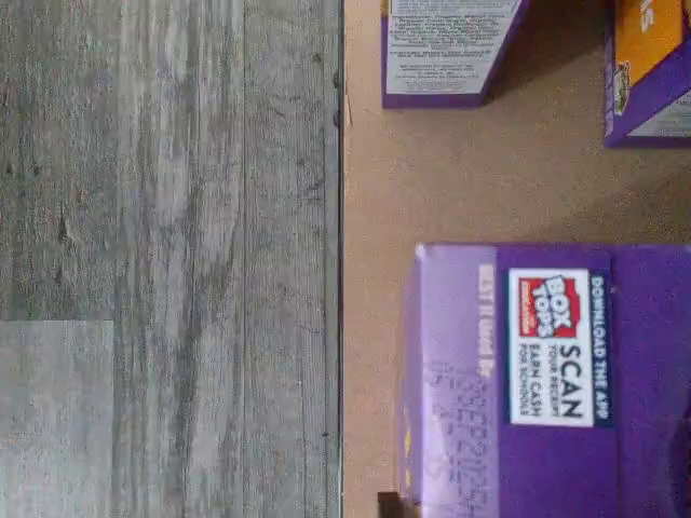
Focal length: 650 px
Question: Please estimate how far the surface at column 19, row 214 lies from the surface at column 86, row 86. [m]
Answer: Approx. 0.085m

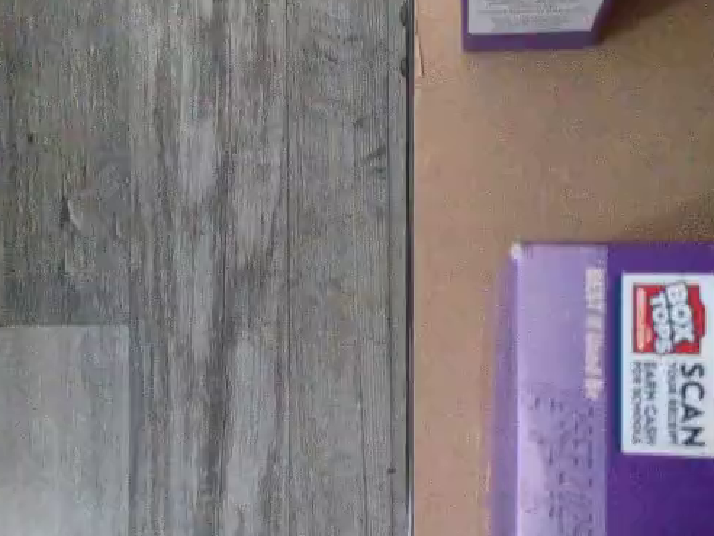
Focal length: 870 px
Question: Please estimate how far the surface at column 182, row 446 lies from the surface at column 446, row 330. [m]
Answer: Approx. 0.152m

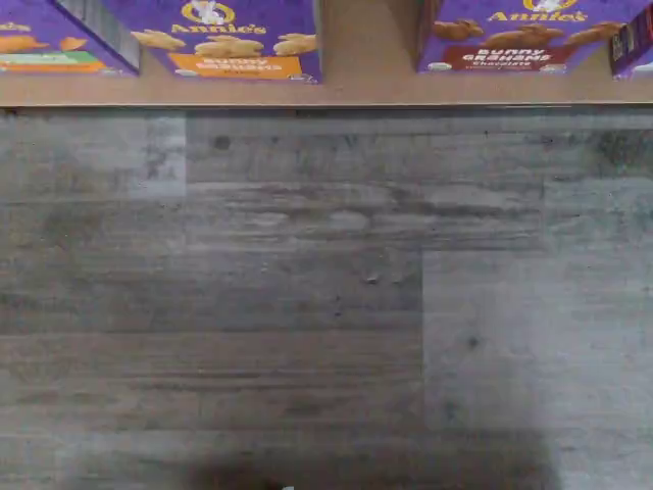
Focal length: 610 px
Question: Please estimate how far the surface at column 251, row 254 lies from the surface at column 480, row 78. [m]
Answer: Approx. 0.285m

